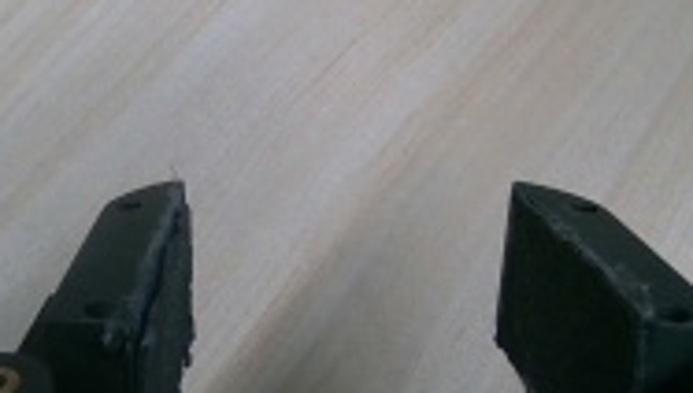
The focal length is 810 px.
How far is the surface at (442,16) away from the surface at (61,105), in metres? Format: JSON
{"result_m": 0.080}

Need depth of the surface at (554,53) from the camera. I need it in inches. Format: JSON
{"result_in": 6.8}

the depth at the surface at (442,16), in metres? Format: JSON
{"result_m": 0.170}

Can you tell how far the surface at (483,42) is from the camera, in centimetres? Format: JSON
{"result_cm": 16.9}

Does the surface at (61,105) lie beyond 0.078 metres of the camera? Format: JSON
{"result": true}

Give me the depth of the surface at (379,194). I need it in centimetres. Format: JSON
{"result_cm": 15.2}

